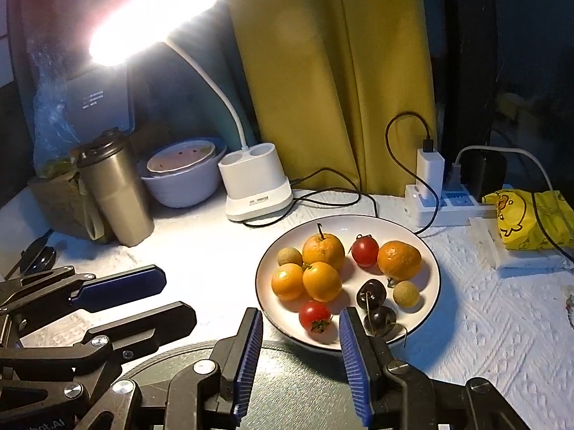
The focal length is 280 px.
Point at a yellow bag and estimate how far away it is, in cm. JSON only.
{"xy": [521, 233], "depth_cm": 23.2}
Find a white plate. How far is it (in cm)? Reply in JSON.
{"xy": [345, 226], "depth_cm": 32.0}
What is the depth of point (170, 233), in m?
0.384
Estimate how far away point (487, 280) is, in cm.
24.9
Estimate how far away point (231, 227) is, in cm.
38.3
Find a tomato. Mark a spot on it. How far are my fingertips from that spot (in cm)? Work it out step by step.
Where the fingertips would meet: pixel (302, 319), depth ≈ 12.9 cm
Tomato: pixel (315, 316), depth ≈ 22.0 cm
Ahead = object depth - fingertip depth = 22.0 - 12.9 = 9.1 cm
Right of the fingertips ≈ 1.2 cm
Down from the fingertips ≈ 2.3 cm
Straight-line distance = √(ahead² + right² + down²) = √(9.1² + 1.2² + 2.3²) = 9.5 cm
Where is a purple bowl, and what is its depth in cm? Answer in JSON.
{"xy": [187, 187], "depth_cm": 39.1}
